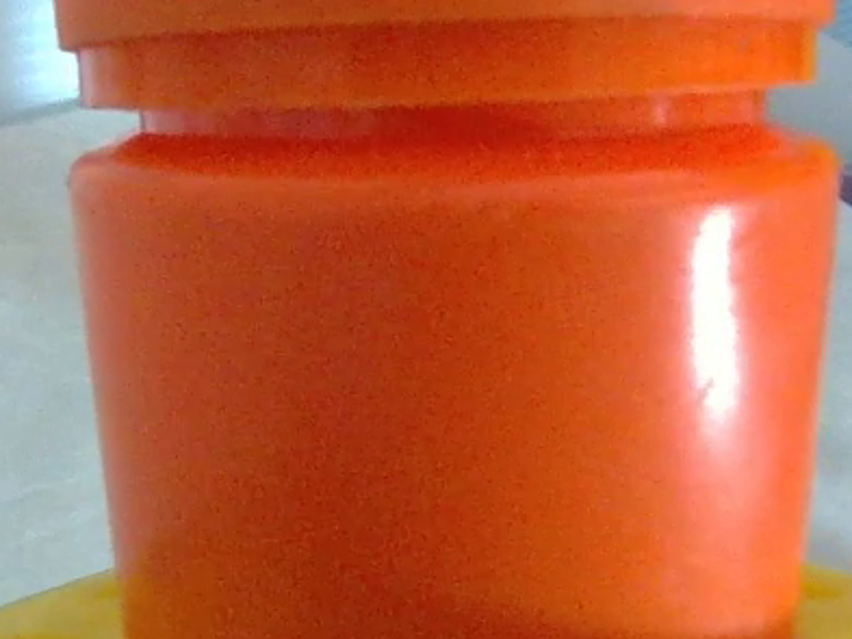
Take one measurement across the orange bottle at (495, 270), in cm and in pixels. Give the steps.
True size: about 5.1 cm
Opposite edges: (81, 270), (829, 270)
Apparent size = 829 - 81 = 748 px
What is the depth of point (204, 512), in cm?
5.4
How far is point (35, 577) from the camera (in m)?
0.28
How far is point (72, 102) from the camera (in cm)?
48.8
